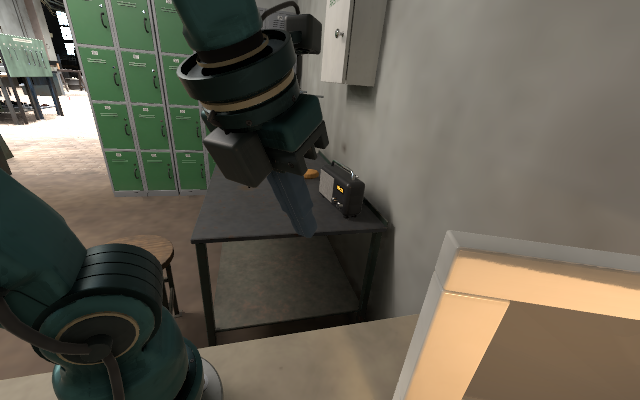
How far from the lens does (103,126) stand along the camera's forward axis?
7.946 feet

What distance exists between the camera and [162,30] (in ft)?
7.349

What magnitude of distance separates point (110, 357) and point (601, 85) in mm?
695

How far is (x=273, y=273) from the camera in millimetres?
1388

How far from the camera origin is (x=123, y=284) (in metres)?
0.181

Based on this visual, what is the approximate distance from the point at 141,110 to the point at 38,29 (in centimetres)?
1784.4

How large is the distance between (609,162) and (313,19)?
0.508m

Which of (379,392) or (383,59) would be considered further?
(383,59)

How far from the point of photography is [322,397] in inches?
13.55

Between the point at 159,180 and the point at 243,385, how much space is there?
9.467 feet

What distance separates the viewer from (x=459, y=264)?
0.675 feet

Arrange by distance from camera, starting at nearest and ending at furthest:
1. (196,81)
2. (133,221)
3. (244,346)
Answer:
(196,81) → (244,346) → (133,221)

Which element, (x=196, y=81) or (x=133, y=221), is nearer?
(x=196, y=81)

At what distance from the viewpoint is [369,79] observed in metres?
1.135

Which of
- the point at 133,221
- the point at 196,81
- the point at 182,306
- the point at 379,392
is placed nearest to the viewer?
the point at 196,81

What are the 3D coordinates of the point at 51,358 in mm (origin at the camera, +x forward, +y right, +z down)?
(171, -173, 102)

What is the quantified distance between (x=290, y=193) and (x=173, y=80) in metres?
2.762

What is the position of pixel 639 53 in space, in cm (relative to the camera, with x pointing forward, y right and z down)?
(37.7, 45.5, -20.9)

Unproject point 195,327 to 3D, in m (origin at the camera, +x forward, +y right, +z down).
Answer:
(1.418, -0.667, 0.683)

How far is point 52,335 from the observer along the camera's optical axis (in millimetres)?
164

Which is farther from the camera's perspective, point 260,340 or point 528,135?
point 528,135

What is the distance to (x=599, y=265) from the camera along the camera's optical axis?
0.635ft

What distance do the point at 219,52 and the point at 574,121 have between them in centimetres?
58.5
